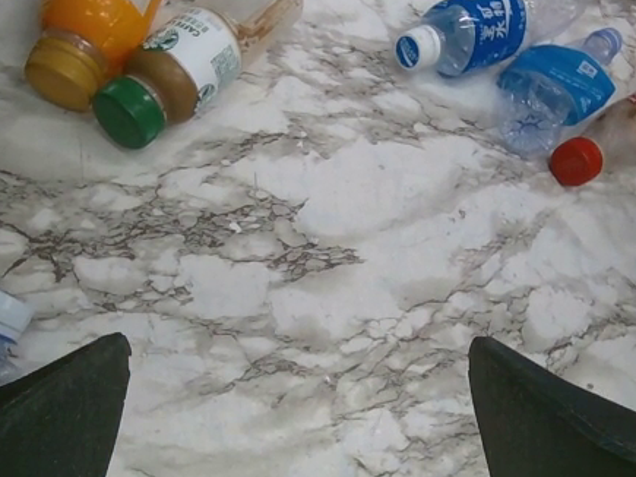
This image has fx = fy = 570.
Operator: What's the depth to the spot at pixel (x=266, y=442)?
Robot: Estimated at 32.5 centimetres.
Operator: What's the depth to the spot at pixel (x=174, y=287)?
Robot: Estimated at 34.2 centimetres.
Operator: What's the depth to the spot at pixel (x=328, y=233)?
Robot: Estimated at 39.8 centimetres.
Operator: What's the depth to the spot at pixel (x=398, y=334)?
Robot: Estimated at 38.7 centimetres.
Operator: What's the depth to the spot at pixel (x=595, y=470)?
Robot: Estimated at 7.8 centimetres.
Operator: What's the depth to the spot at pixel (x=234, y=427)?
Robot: Estimated at 32.2 centimetres.
